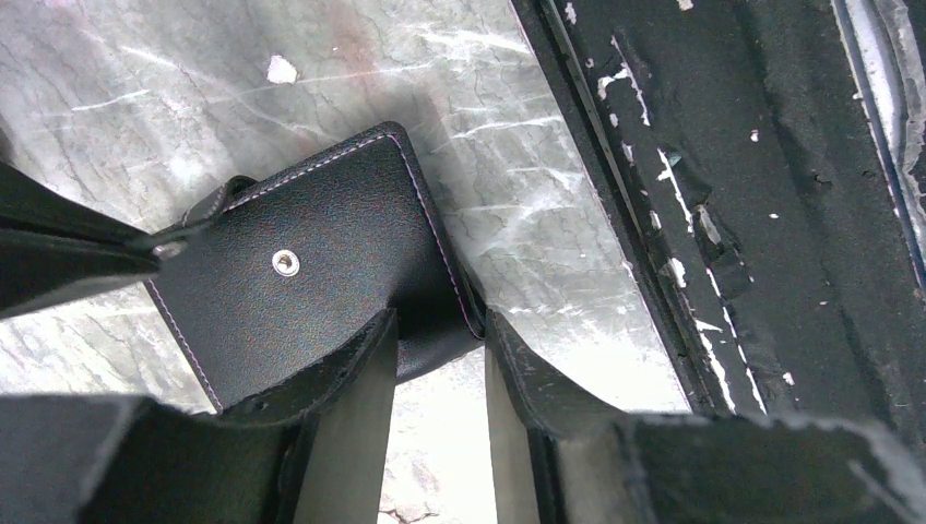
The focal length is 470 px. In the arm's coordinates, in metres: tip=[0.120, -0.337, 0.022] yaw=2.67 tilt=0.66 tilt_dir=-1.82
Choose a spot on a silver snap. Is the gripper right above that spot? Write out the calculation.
Silver snap: pixel (284, 257)
Spot straight below the gripper: (442, 320)
Error right in the picture ≈ -0.048 m
Error up in the picture ≈ 0.020 m
Picture right, in the arm's axes = (cos(yaw), sin(yaw)) = (cos(2.67), sin(2.67)) = (-0.891, 0.454)
Picture up, in the arm's axes = (-sin(yaw), cos(yaw)) = (-0.454, -0.891)
Move = error right × picture right + error up × picture up = -0.048 × (-0.891, 0.454) + 0.020 × (-0.454, -0.891) = (0.034, -0.040) m
Target = tip + move = (0.120, -0.337) + (0.034, -0.040) = (0.154, -0.377) m
Distance to move = √(0.034² + (-0.040)²) = 0.052 m
Lined up (within 0.02 m)? 0.052 ≥ 0.02, so no
